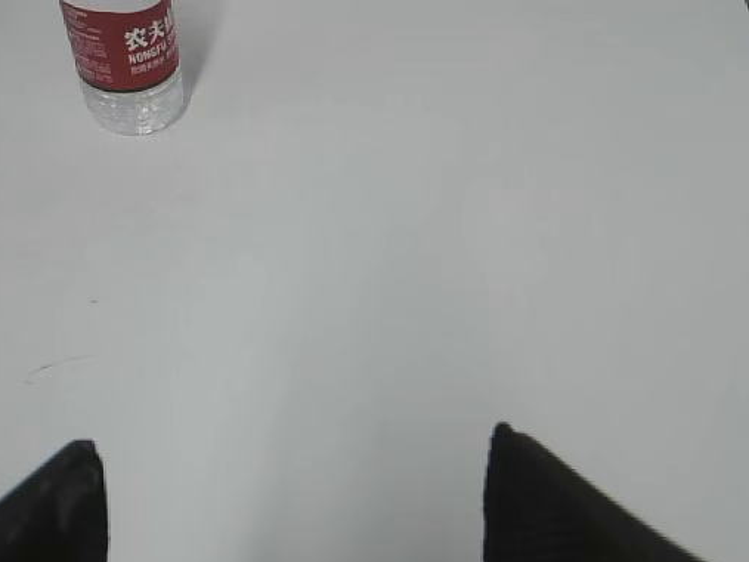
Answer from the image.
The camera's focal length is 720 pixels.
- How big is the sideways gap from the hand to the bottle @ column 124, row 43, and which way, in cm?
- Left 9.1 cm.
